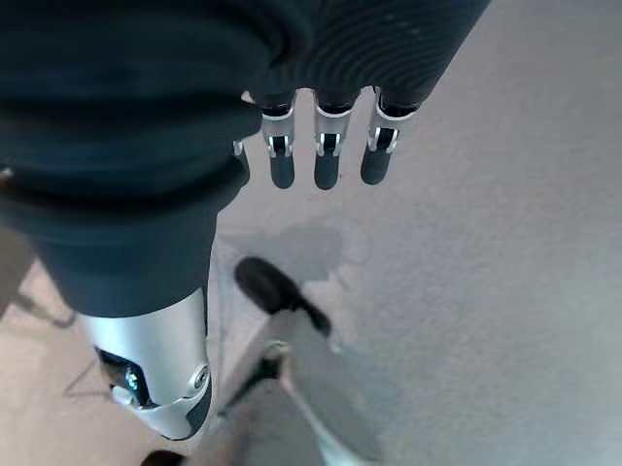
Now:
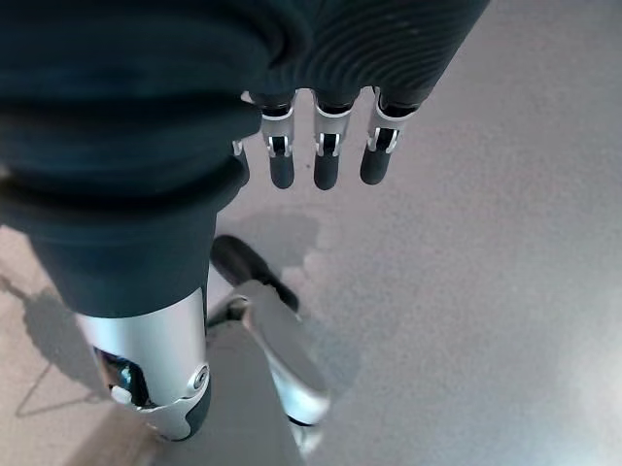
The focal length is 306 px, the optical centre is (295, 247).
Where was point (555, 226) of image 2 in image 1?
[616, 231]
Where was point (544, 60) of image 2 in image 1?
[589, 50]
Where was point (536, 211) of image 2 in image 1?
[594, 214]
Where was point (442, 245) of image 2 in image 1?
[487, 256]
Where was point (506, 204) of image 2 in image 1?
[559, 208]
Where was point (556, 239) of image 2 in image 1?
[618, 245]
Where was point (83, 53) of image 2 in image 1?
on the gripper
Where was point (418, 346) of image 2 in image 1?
[466, 370]
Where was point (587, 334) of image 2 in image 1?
out of view
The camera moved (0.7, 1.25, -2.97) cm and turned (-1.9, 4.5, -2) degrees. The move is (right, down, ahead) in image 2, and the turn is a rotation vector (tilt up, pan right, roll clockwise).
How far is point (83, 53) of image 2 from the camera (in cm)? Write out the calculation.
In image 1: it moves with the camera, so can't triangulate
Depth by eye ≈ 4.3 cm
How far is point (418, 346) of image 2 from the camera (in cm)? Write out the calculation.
In image 1: (466, 370)
Lens distortion: small
Corrected for the turn = (466, 370) rotated by (1.9, -4.5, 2) degrees = (430, 359)
Shift in y = 359 − 346 = 13 px
Pixels from centre = 359 − 247 = 112 px
Depth = (focal length × move down − pixels from centre × move ahead) / shift = (306 × 1.25 − 112 × (-2.97)) / 13 = (382.5 − (-332.64)) / 13 = 715.14 / 13 = 55.0 cm
